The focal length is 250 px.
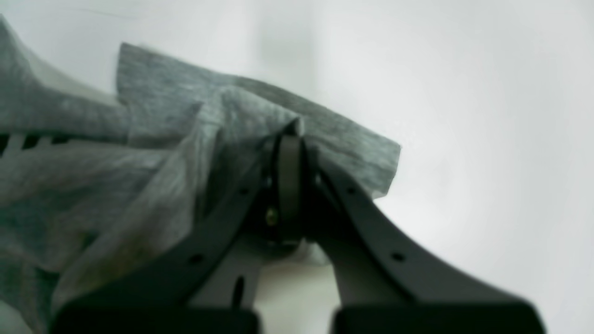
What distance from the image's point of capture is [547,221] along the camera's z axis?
7.51 inches

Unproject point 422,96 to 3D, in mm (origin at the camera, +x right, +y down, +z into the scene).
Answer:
(88, -50, 180)

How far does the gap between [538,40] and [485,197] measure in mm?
131

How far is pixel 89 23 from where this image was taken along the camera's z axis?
0.482ft

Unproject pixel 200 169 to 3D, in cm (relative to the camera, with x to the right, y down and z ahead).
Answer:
(-4.7, 0.1, 12.2)

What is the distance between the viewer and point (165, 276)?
0.053 metres

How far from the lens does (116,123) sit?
124mm

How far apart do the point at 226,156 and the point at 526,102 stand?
0.221 metres

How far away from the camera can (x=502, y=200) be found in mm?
186

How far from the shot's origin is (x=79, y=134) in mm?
123

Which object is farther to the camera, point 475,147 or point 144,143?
point 475,147

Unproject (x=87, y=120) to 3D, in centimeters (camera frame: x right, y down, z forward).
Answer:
(-10.2, -2.3, 12.2)

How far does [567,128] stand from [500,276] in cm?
12.5

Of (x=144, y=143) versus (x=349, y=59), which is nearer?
(x=144, y=143)

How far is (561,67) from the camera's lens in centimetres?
19.5

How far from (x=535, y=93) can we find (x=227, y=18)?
230 millimetres

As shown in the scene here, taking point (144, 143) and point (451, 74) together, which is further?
point (451, 74)

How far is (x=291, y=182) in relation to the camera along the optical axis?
0.096 m

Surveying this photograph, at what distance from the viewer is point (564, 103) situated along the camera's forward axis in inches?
7.60

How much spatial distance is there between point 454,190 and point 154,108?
196mm

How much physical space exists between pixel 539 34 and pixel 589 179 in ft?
0.395
